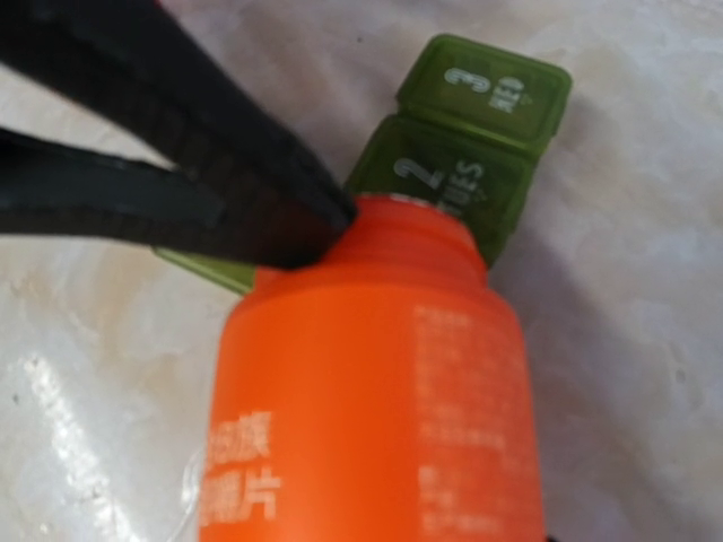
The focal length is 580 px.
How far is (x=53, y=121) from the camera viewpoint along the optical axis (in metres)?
0.188

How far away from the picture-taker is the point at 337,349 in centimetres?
7.0

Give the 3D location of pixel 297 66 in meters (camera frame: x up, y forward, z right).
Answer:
(0.068, 0.184, -0.019)

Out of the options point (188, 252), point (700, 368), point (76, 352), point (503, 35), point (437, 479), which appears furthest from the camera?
point (503, 35)

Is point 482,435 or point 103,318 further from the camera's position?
point 103,318

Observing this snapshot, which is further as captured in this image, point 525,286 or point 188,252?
point 525,286

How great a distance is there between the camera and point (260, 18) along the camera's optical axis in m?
0.195

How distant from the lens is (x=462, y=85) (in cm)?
14.1

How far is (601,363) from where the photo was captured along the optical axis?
13.8cm

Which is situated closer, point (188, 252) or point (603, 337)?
point (188, 252)

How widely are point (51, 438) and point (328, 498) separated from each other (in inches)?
4.71

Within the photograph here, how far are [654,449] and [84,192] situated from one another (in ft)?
0.443

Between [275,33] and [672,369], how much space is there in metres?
0.163

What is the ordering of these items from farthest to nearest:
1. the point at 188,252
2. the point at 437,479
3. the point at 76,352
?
the point at 76,352
the point at 188,252
the point at 437,479

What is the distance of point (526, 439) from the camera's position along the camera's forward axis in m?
0.075

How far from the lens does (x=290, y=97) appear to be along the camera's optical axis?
7.05 inches

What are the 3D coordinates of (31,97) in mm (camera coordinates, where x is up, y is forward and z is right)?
(65, 195, -122)

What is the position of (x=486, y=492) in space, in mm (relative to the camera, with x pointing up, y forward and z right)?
(-26, 64, 15)

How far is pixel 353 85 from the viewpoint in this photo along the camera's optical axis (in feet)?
0.585

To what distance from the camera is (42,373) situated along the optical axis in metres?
0.153

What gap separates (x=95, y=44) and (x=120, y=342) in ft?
0.386

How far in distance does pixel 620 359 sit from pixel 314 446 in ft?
0.338

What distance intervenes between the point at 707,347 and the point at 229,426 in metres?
0.125
